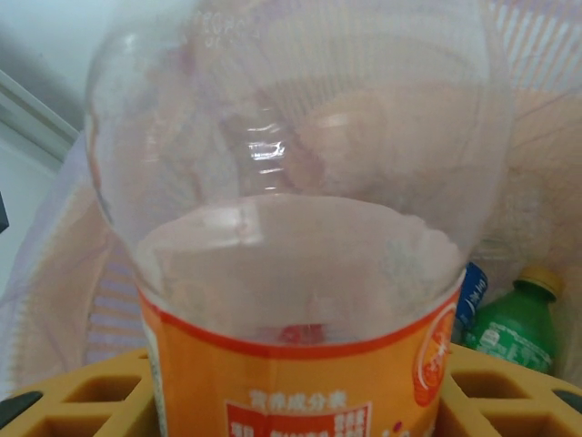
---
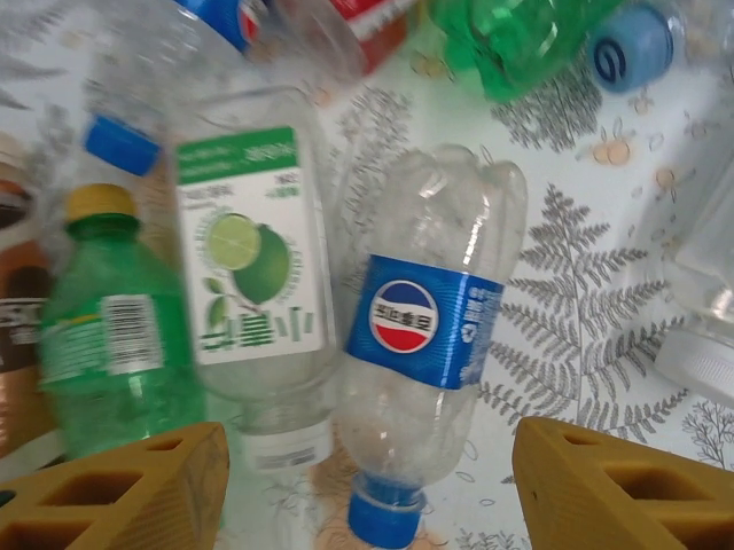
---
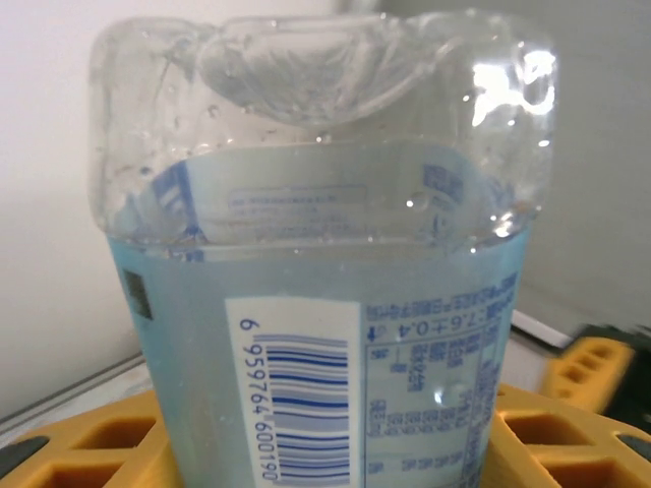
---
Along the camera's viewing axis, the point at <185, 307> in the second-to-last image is 7.5in out.
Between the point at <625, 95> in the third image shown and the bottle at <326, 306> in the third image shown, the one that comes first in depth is the bottle at <326, 306> in the third image shown.
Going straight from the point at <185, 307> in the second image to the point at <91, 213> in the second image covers 2.5in.
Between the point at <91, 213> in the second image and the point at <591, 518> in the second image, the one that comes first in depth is the point at <591, 518> in the second image.
